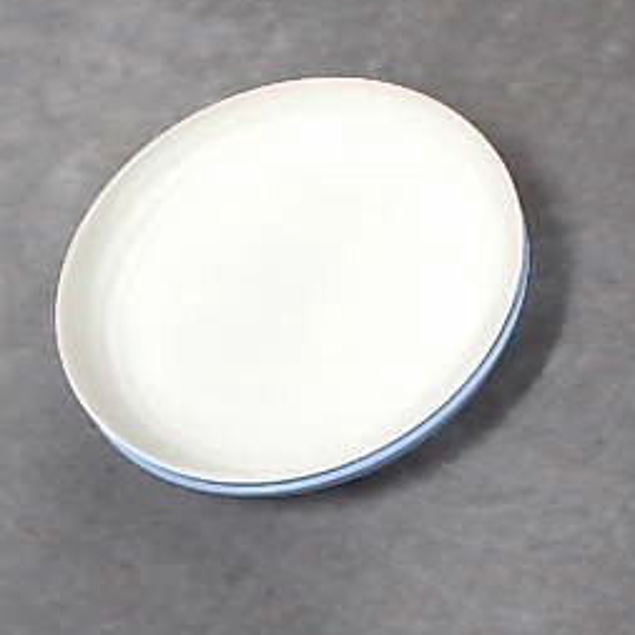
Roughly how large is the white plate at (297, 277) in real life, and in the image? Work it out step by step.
Physical span ~ 20.3 cm
Edges: (63, 363), (520, 211)
Span in pixels = sqrt((520 - 63)**2 + (363 - 211)**2) = 482 px
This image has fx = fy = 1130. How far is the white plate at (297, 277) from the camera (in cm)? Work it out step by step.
Depth = focal length * physical span / span in pixels = 1130 * 20.3 / 482 = 47.6 cm
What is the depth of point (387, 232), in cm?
49.4
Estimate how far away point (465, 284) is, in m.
0.460
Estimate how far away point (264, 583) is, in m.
0.438
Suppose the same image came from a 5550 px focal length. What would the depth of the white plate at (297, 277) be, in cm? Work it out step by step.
Depth = focal length * physical span / span in pixels = 5550 * 20.3 / 482 = 233.7 cm
